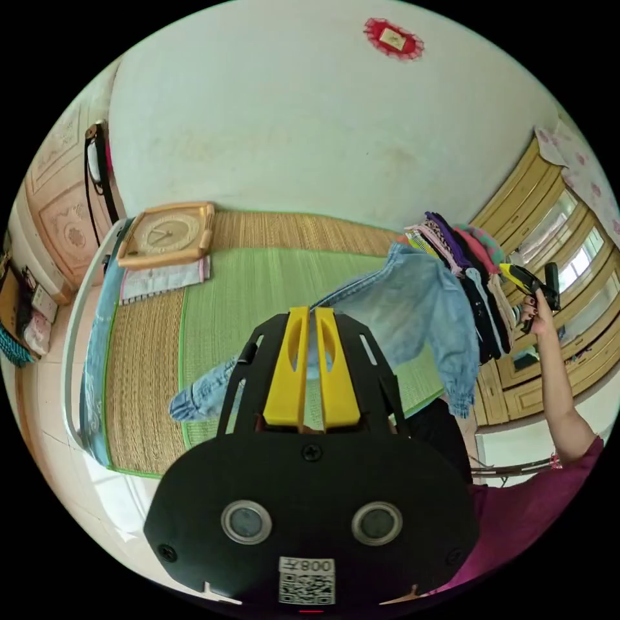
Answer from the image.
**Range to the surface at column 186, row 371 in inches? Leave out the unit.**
22.0

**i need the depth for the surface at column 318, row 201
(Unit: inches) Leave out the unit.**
45.7

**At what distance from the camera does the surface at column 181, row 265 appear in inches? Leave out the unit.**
28.3

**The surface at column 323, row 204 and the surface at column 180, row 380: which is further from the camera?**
surface at column 323, row 204

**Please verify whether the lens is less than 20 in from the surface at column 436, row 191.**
No.

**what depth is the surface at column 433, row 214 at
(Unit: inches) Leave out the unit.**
46.4

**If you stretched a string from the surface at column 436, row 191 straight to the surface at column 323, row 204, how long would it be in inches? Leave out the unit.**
43.9

